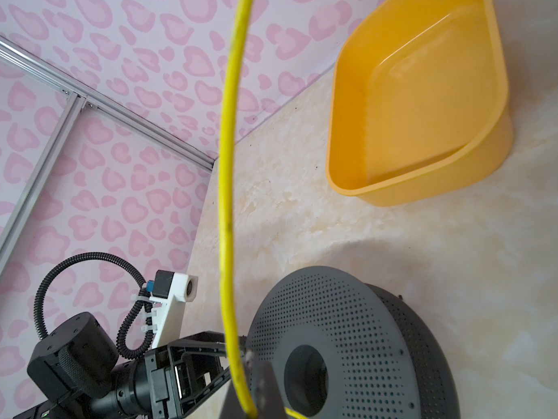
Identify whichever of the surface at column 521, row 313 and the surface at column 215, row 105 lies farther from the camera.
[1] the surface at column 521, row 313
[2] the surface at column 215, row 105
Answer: 2
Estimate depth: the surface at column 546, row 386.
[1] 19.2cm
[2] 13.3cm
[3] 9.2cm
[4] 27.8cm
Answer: 1
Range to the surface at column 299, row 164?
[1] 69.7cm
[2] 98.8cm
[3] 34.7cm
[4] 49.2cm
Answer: 4
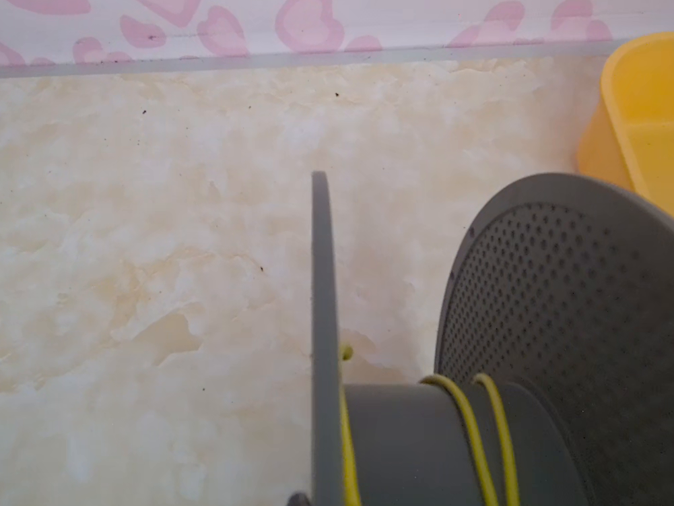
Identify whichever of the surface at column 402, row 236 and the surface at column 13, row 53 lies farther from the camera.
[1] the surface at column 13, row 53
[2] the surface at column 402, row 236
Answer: 1
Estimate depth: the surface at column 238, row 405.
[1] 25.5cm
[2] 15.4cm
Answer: 1
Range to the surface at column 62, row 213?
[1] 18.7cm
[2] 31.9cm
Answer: 2
